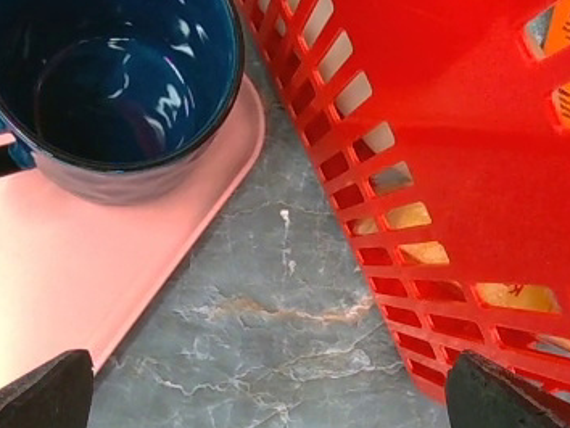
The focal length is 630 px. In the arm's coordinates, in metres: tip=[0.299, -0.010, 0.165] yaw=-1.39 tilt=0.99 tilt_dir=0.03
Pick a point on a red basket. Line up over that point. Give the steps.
Red basket: at (384, 16)
Going straight down, the gripper lands at: (191, 357)
Gap right in the image ≈ 0.037 m
Gap up in the image ≈ 0.097 m
Image right, in the arm's axes = (cos(yaw), sin(yaw)) = (cos(-1.39), sin(-1.39)) = (0.180, -0.984)
Image up, in the arm's axes = (-sin(yaw), cos(yaw)) = (0.984, 0.180)
Move = gap right × image right + gap up × image up = 0.037 × (0.180, -0.984) + 0.097 × (0.984, 0.180) = (0.102, -0.019) m
New position = tip + move = (0.299, -0.010) + (0.102, -0.019) = (0.401, -0.029) m
Length of the move = √(0.102² + (-0.019)²) = 0.104 m
Lined up before moving (within 0.02 m)? 0.104 ≥ 0.02, so no
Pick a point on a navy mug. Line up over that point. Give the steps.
Navy mug: at (108, 32)
Going straight down, the gripper lands at: (191, 357)
Gap right in the image ≈ -0.040 m
Gap up in the image ≈ 0.142 m
Image right, in the arm's axes = (cos(yaw), sin(yaw)) = (cos(-1.39), sin(-1.39)) = (0.180, -0.984)
Image up, in the arm's axes = (-sin(yaw), cos(yaw)) = (0.984, 0.180)
Move = gap right × image right + gap up × image up = -0.040 × (0.180, -0.984) + 0.142 × (0.984, 0.180) = (0.133, 0.065) m
New position = tip + move = (0.299, -0.010) + (0.133, 0.065) = (0.432, 0.055) m
Length of the move = √(0.133² + 0.065²) = 0.148 m
Lined up before moving (within 0.02 m)? 0.148 ≥ 0.02, so no
